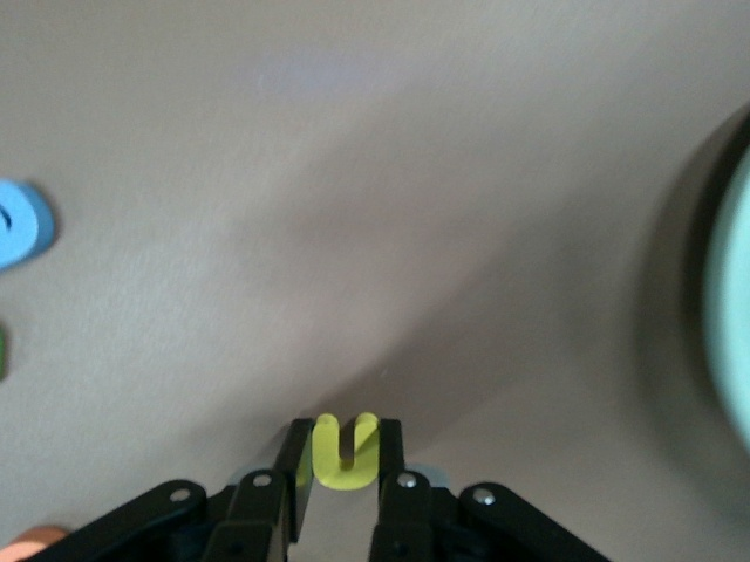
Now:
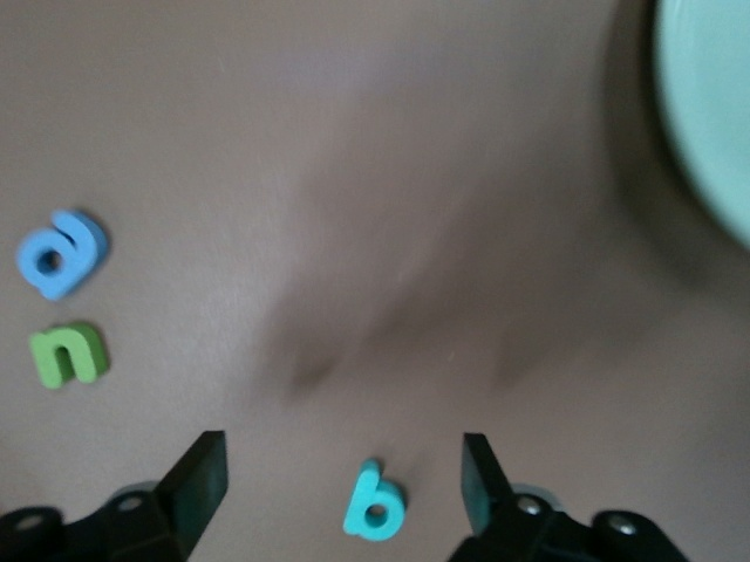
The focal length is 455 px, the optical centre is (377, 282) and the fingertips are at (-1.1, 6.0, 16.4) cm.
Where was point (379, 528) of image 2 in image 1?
out of view
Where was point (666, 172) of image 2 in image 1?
[687, 341]
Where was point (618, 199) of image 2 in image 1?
[631, 355]
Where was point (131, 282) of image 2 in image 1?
[68, 287]
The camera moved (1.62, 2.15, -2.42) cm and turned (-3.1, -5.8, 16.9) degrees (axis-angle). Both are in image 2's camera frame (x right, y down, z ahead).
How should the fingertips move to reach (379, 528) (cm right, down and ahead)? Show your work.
Match in image 1: out of view, so can't triangulate
Depth ≈ 19.6 cm
Right of the camera = (x − centre x) × depth / focal length = (379 − 377) × 19.6 / 455 = 0.1 cm
Down from the camera = (y − centre y) × depth / focal length = (528 − 282) × 19.6 / 455 = 10.6 cm
Offset = (right, down, depth) − fingertips = (0.1, 10.6, 19.6) − (-1.1, 6.0, 16.4) = (1.2, 4.6, 3.2) cm
Is that point where the fingertips would close? no
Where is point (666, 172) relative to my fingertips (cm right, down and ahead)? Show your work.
Match in image 1: (687, 341)
Lens distortion: small
With the camera's turn undone = (687, 341) rotated by (3.1, 5.8, -16.9) degrees = (760, 213)
Disparity in x = 760 − 666 = 94 px
Pixels from centre = 760 − 377 = 383 px
Depth = (focal length × move right − pixels from centre × move ahead) / disparity = (455 × 1.62 − 383 × (-2.42)) / 94 = (737.1 − (-926.86)) / 94 = 1663.96 / 94 = 17.7 cm
Right of the camera ≈ 11.4 cm
Down from the camera ≈ -4.3 cm
Offset = (right, down, depth) − fingertips = (11.4, -4.3, 17.7) − (-1.1, 6.0, 16.4) = (12.5, -10.3, 1.3) cm
Is that point where the fingertips would close? no
